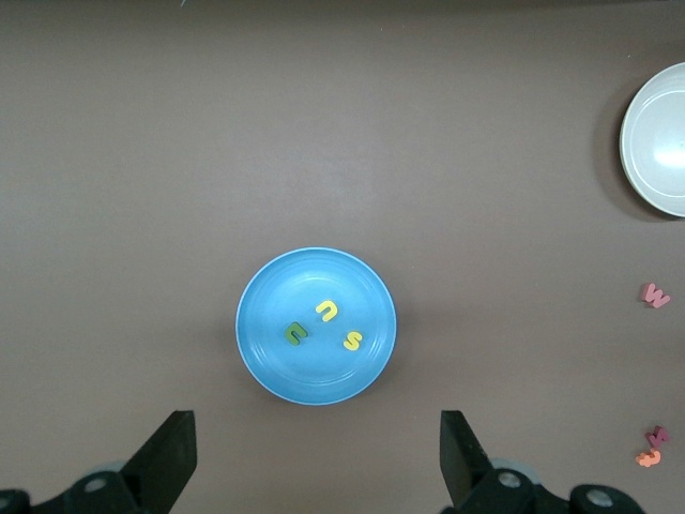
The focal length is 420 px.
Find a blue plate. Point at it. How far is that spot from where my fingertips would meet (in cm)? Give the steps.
Where the fingertips would meet: pixel (319, 418), depth ≈ 16.4 cm
Blue plate: pixel (324, 366), depth ≈ 53.1 cm
Forward = object depth - fingertip depth = 53.1 - 16.4 = 36.7 cm
Right of the fingertips ≈ -1.6 cm
Down from the fingertips ≈ 7.2 cm
Total distance = sqrt(forward^2 + right^2 + down^2) = sqrt(36.7^2 + (-1.6)^2 + 7.2^2) = 37.4 cm
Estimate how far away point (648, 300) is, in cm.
55.0
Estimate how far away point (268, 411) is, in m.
0.537
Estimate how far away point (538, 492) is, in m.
0.101
